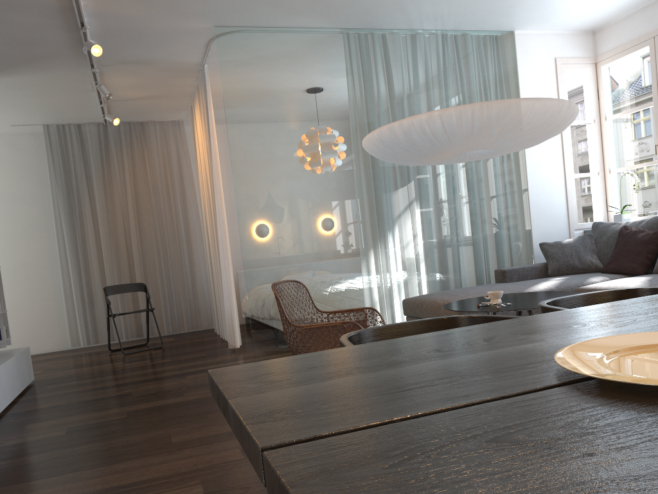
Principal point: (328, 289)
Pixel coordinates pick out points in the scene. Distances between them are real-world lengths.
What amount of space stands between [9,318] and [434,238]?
5.38m

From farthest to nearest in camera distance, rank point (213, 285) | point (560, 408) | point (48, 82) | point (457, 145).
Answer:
point (213, 285) → point (48, 82) → point (457, 145) → point (560, 408)

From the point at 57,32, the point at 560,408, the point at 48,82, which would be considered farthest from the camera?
the point at 48,82

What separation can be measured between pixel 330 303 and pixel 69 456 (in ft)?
8.41

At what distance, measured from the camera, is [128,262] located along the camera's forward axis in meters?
7.23

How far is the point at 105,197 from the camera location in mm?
7100

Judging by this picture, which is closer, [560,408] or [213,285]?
[560,408]

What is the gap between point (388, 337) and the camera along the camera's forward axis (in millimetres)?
1548

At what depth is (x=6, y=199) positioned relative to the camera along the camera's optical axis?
7069 mm

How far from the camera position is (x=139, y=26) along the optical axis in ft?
14.5

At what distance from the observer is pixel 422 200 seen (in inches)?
205

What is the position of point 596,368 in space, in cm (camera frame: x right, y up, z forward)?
(37, -11, 78)

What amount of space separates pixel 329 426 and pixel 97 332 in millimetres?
7054

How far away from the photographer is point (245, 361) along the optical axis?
5059mm

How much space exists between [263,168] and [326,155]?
1.85ft

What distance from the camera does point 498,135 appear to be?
11.5 feet

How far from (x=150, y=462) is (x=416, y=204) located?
3403 mm

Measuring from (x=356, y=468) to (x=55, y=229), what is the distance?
728 cm

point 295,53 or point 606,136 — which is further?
point 606,136

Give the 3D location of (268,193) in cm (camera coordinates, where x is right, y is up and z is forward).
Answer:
(-50, 81, 476)

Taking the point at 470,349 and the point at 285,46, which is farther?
the point at 285,46

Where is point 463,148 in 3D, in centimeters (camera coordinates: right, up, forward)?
(88, 92, 370)

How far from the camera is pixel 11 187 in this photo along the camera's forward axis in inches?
279
